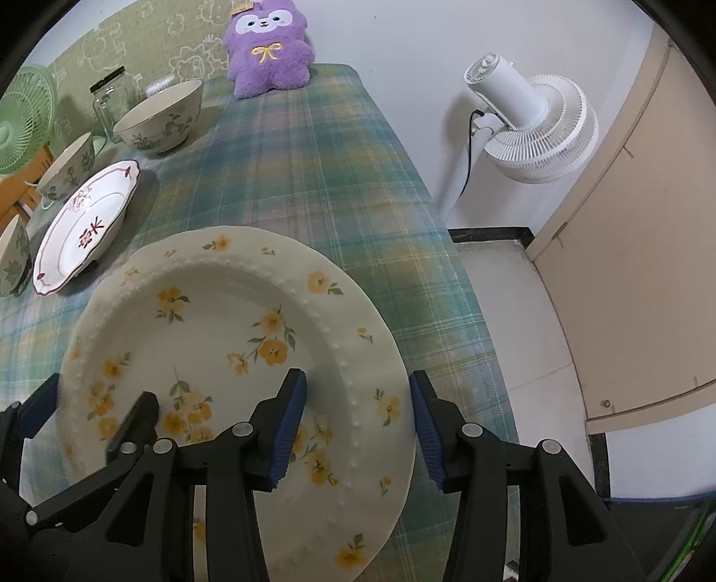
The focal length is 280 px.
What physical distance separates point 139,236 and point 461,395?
29.3 cm

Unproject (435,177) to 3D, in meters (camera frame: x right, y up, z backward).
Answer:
(0.242, 0.396, -0.759)

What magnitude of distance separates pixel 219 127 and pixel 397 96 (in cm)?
42.9

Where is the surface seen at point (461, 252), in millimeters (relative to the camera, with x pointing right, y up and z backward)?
(449, 234, -1110)

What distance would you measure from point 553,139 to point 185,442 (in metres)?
0.618

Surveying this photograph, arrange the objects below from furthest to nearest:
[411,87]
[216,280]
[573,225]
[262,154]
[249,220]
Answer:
[573,225], [411,87], [262,154], [249,220], [216,280]

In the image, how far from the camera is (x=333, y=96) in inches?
12.11

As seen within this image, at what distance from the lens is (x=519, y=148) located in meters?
0.399

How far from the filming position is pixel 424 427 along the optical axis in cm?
9.2

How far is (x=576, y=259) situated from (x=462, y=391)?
1.101 meters

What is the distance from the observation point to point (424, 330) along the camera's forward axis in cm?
16.7

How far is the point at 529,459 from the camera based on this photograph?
0.210 feet

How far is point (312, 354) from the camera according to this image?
0.128 metres

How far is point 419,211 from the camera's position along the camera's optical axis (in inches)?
8.26

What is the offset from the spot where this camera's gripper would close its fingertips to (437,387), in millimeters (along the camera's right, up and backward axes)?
(47, -10, -23)

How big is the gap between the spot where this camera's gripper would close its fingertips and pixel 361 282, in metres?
0.072

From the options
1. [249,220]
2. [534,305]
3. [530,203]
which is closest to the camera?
[249,220]

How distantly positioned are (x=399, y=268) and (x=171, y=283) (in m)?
0.146

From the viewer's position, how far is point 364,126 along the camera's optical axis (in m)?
0.267

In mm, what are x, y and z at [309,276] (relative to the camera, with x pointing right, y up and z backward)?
(-23, 15, -131)

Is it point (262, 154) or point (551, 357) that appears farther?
point (551, 357)

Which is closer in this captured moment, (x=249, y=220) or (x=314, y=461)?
(x=314, y=461)

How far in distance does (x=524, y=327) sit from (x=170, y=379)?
3.846 feet

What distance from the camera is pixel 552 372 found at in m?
0.910

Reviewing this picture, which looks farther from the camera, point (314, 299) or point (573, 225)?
point (573, 225)

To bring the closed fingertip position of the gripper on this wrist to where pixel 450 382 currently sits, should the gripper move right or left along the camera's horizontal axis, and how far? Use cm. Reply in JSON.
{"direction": "right", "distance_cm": 5.5}

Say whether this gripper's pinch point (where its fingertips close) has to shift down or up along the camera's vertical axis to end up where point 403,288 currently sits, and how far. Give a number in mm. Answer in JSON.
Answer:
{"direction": "up", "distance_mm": 49}
